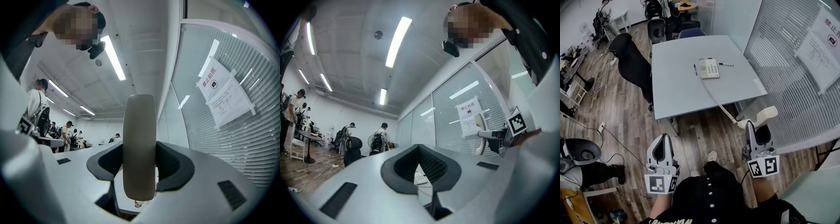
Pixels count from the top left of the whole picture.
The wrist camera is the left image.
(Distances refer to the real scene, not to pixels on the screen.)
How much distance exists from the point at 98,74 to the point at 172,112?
317.8 cm

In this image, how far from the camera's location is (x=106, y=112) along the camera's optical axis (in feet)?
13.795

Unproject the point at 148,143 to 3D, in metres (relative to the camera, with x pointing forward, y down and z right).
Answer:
(0.097, 0.052, 0.012)

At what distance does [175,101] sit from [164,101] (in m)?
0.791

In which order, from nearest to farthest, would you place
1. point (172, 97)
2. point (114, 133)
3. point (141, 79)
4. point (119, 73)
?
point (172, 97) < point (119, 73) < point (141, 79) < point (114, 133)

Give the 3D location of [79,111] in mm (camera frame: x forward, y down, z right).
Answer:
(4802, 129, -5652)

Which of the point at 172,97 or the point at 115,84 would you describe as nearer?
the point at 172,97

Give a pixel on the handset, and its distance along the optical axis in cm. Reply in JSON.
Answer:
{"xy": [139, 146], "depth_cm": 9.5}

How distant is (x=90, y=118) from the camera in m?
4.642

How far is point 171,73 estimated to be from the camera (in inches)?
44.60

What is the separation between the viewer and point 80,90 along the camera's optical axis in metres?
3.057

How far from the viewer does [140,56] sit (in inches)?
70.99

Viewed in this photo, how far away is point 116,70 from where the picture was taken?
1481mm

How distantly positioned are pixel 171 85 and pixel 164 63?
2.477 feet

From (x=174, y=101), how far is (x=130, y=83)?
233.0 centimetres

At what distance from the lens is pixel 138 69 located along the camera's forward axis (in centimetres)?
224.4

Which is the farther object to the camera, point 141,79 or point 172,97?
point 141,79

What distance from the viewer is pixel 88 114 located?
455.1 centimetres
